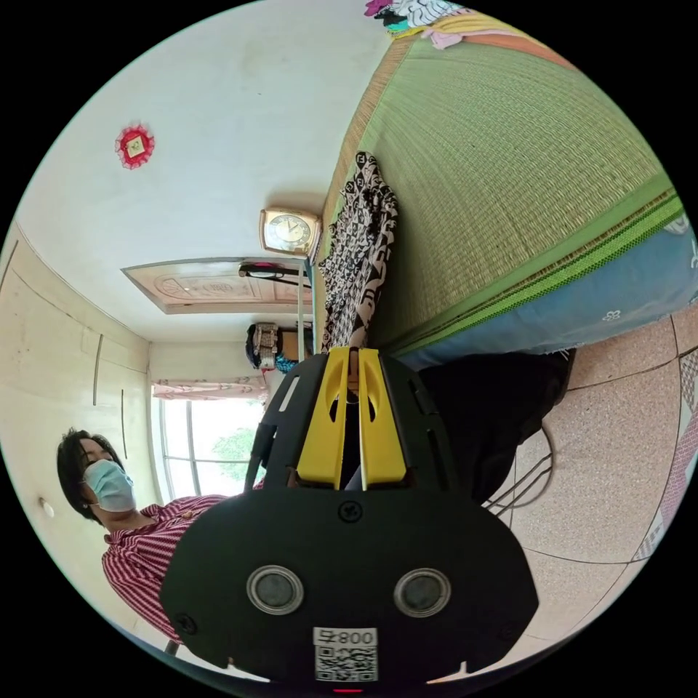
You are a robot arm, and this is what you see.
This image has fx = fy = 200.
1. I'd like the distance from the camera to the point at (246, 345). No need to be exact. Don't use digits.
Eight feet.
2. How far does the point at (190, 259) lie from the point of view of this shot? No need to be exact. Don't use digits.
Four feet.
3. How long would a straight line from the point at (171, 367) to the point at (195, 463) be? No need to be exact. Don't use digits.
Six feet.
4. What's the camera depth reading for the point at (275, 328)? No need to be exact. Don't use digits.
Nine feet.
5. The point at (195, 463) is how far from the camera? No need to be exact. Don't use digits.
Nine feet.
6. Can you tell if the point at (205, 371) is closer to the camera than the point at (199, 323)?
No.
7. Camera distance of the point at (171, 367)? No need to be exact. Don't use digits.
Nine feet.
